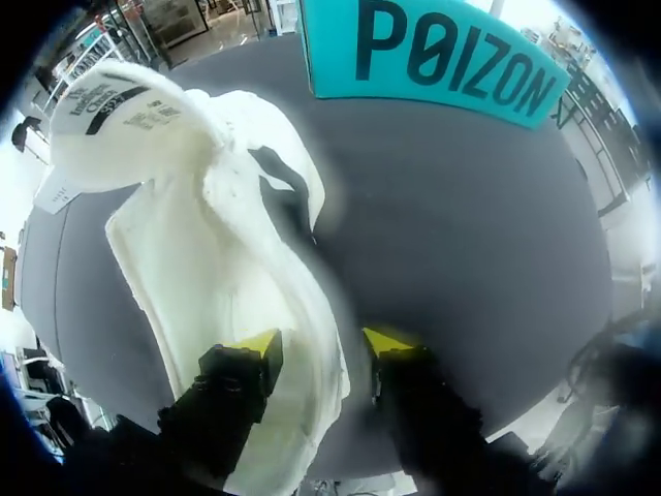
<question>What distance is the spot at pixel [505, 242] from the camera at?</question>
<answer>About 16.1cm</answer>
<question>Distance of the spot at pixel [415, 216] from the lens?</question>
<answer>About 17.1cm</answer>
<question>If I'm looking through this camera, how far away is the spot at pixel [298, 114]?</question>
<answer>About 20.7cm</answer>
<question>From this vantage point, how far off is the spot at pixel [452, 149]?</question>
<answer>About 18.8cm</answer>
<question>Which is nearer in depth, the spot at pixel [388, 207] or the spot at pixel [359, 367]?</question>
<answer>The spot at pixel [359, 367]</answer>
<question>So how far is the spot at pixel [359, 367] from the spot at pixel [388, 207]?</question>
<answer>About 12.7cm</answer>
